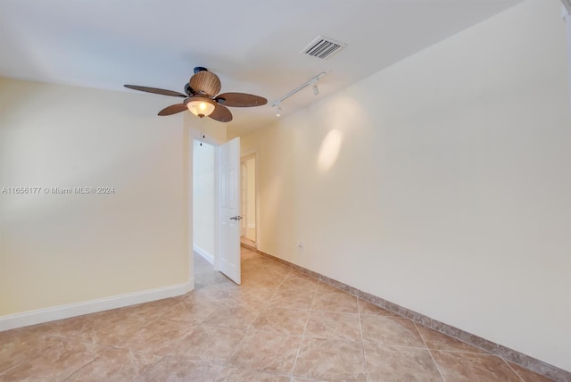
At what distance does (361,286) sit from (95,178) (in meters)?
3.46

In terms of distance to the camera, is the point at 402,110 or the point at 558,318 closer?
the point at 558,318

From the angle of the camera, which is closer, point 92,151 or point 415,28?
point 415,28

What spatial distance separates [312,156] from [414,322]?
2437mm

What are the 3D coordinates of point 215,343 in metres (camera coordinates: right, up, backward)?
(-0.63, -1.36, -2.13)

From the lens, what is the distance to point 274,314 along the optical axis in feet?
8.66

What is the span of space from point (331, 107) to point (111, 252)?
3371 mm

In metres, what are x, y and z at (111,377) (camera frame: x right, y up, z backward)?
(-1.28, -1.36, -1.75)

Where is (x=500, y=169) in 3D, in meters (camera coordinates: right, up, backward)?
(1.70, 0.17, -1.88)

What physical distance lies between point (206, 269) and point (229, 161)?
6.43 feet

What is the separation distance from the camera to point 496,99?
75.4 inches

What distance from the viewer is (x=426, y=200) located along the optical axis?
2340 millimetres

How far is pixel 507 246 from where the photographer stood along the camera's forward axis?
1856 millimetres

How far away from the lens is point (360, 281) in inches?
118

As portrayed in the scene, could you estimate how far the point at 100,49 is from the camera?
215cm

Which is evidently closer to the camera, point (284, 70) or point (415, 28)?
point (415, 28)

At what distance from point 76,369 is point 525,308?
11.3 feet

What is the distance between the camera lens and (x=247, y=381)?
1691mm

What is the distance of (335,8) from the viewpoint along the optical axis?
5.84ft

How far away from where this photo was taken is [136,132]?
2990 millimetres

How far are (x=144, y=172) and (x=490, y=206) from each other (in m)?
3.63

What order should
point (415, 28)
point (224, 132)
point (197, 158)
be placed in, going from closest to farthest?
point (415, 28), point (224, 132), point (197, 158)

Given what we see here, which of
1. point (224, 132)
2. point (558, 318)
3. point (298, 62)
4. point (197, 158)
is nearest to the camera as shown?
point (558, 318)
